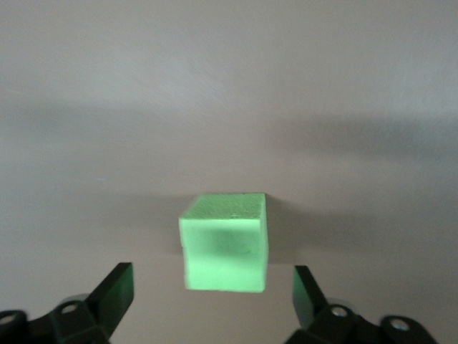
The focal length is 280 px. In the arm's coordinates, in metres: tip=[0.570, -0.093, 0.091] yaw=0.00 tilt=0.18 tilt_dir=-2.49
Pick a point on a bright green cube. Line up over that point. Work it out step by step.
Bright green cube: at (223, 227)
Spot straight below the gripper: (225, 248)
Gap right in the image ≈ -0.001 m
Gap up in the image ≈ 0.016 m
Image right, in the arm's axes = (cos(yaw), sin(yaw)) = (cos(0.00), sin(0.00)) = (1.000, 0.000)
Image up, in the arm's axes = (-sin(yaw), cos(yaw)) = (0.000, 1.000)
Move = gap right * image right + gap up * image up = -0.001 * (1.000, 0.000) + 0.016 * (0.000, 1.000) = (-0.001, 0.016) m
Goal = tip + move = (0.570, -0.093) + (-0.001, 0.016) = (0.569, -0.077) m
Length of the move = sqrt((-0.001)^2 + 0.016^2) = 0.016 m
Already lined up (within 0.02 m)? 0.016 < 0.02, so yes
